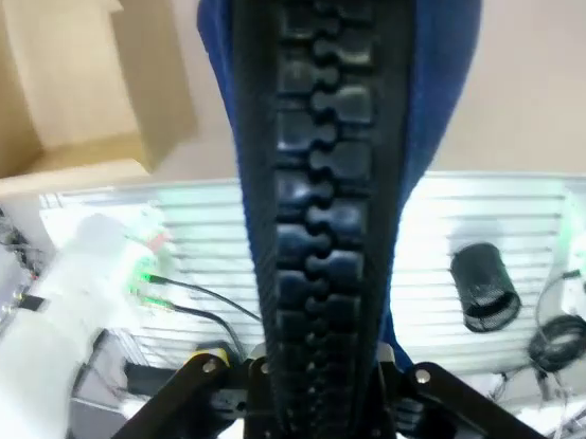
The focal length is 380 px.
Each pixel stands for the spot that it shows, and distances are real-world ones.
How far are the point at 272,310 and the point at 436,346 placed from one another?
0.644 metres

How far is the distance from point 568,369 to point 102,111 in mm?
876

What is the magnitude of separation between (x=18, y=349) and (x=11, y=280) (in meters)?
1.836

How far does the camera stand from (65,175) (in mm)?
238

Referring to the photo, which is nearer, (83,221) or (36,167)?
(36,167)

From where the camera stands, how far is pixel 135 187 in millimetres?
515

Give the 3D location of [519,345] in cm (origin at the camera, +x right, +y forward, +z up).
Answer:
(42.2, 59.5, -23.6)

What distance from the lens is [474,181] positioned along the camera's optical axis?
1.461 ft

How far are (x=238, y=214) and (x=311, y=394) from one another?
454 millimetres

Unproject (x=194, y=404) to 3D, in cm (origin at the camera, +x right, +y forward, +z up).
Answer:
(-2.9, 9.8, -5.3)

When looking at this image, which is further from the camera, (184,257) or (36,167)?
(184,257)

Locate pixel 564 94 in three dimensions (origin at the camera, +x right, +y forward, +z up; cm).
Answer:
(21.6, 23.8, 10.2)

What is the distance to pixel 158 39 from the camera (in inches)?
9.16

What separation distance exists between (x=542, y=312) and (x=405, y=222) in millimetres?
317

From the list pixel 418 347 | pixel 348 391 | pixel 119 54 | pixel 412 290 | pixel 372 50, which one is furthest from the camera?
pixel 418 347

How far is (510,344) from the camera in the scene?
1.952ft

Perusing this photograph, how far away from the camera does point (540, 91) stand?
24.2cm

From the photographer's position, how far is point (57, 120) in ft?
1.015

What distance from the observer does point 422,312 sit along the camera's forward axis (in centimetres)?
57.6

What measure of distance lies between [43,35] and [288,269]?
1.141ft

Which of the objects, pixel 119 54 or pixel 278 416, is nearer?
pixel 278 416

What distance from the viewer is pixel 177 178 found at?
32.9cm

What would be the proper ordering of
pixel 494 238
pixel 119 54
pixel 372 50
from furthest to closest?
pixel 494 238
pixel 119 54
pixel 372 50
